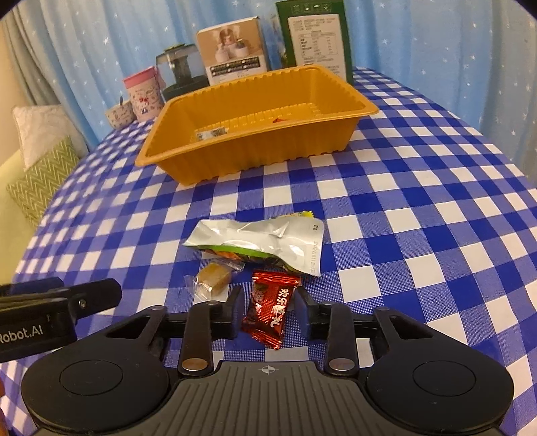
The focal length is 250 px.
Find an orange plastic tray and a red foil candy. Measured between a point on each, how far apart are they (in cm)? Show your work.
Orange plastic tray: pixel (306, 91), depth ≈ 37.5 cm
Red foil candy: pixel (263, 321), depth ≈ 14.1 cm
Offset across the image ≈ 29.8 cm
Depth offset = 37.5 − 14.1 = 23.4 cm
Distance = √(offset across the image² + depth offset²) = √(29.8² + 23.4²) = 37.9 cm
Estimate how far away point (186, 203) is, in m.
0.274
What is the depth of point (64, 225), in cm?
30.5
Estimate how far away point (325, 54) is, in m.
0.369
